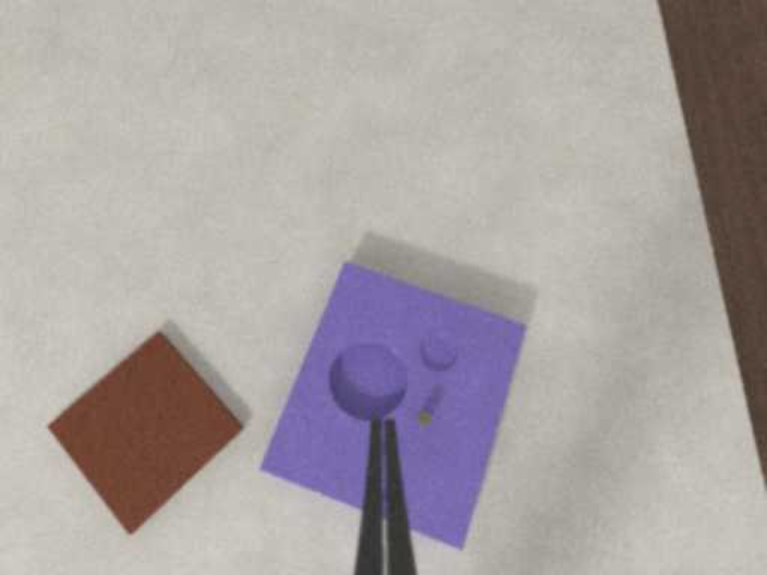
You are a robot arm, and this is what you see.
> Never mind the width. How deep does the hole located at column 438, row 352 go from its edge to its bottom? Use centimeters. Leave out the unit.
0.4
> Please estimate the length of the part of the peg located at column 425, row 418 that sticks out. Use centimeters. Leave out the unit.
1.2
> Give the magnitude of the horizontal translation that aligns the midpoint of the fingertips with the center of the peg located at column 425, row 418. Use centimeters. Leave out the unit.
2.9
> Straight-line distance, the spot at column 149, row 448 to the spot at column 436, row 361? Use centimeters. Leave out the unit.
20.5
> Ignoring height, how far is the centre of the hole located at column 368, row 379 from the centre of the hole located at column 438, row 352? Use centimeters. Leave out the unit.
5.2
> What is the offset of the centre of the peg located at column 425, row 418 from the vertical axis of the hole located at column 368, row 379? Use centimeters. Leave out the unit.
4.5
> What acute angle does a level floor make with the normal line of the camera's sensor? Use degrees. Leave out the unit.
74
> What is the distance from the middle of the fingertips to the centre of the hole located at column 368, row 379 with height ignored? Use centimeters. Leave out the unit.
3.1
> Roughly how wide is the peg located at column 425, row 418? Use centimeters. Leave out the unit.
0.8
